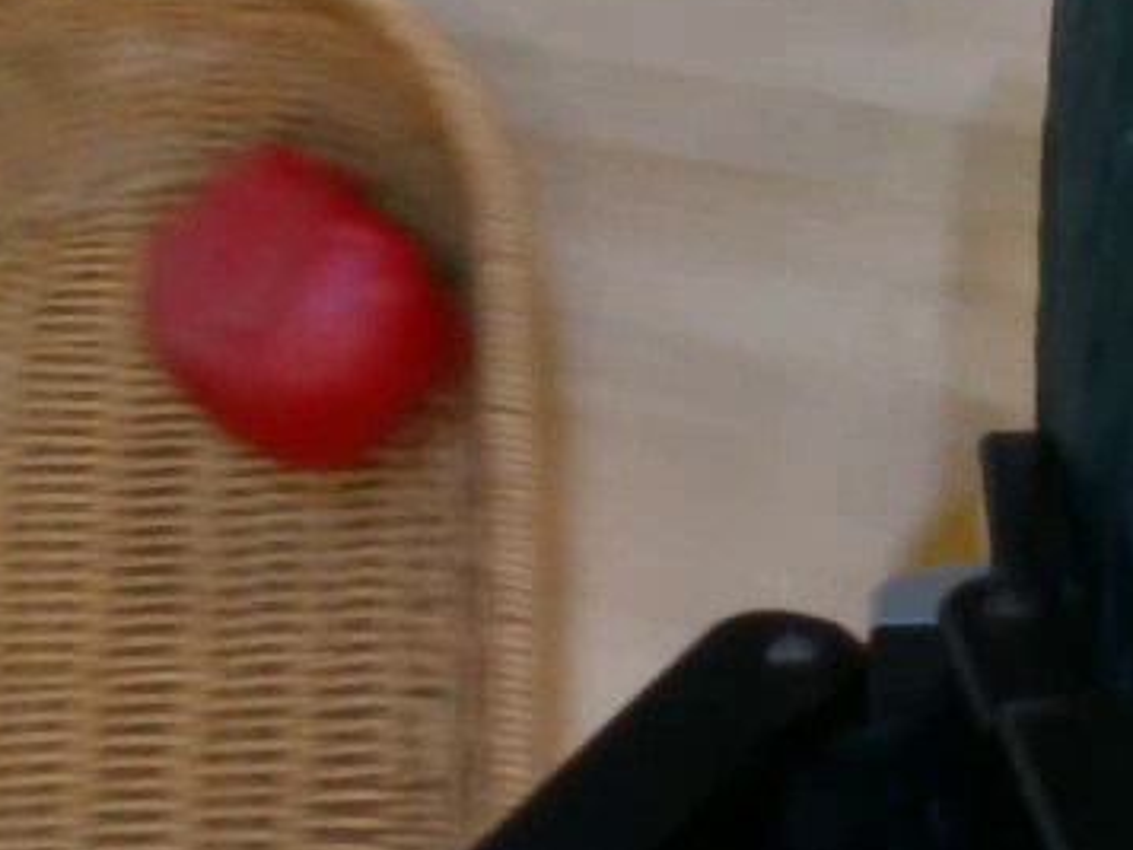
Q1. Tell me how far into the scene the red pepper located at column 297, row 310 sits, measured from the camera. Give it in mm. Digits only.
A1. 444

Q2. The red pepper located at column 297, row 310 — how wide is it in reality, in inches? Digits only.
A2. 3.0

